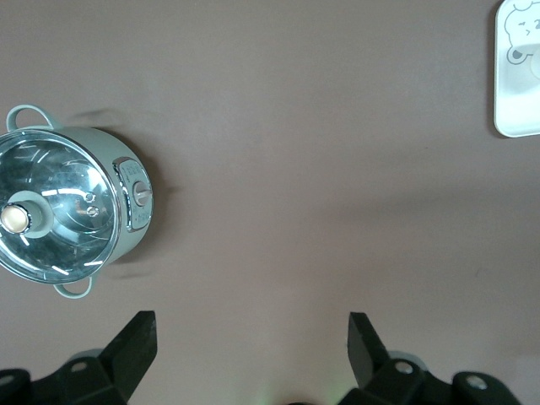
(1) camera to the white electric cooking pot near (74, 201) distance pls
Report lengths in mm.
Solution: 526mm
